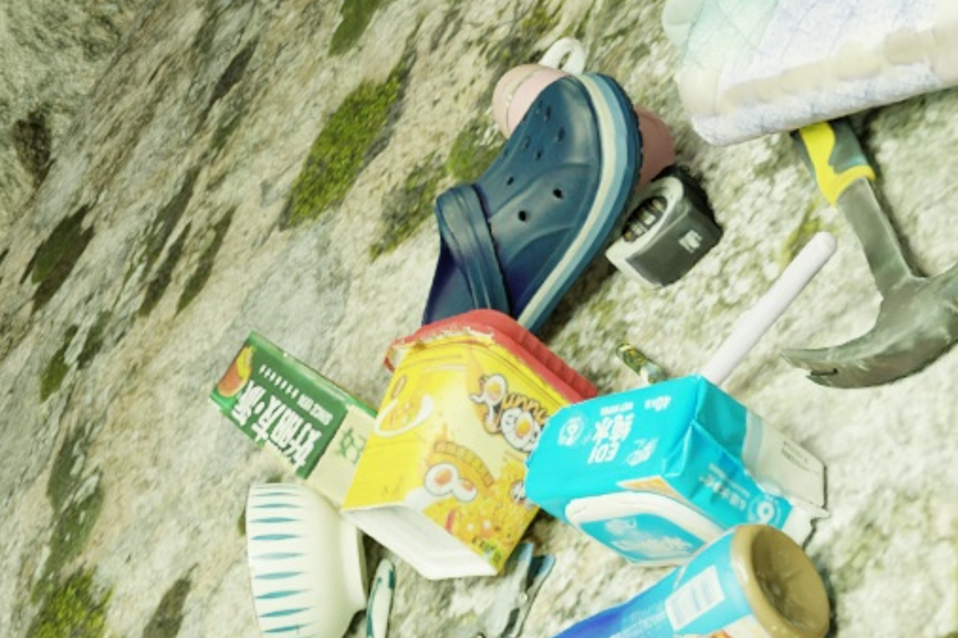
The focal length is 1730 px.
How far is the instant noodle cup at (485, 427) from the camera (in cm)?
98.8
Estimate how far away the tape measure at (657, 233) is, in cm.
103.7
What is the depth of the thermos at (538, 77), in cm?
117.0
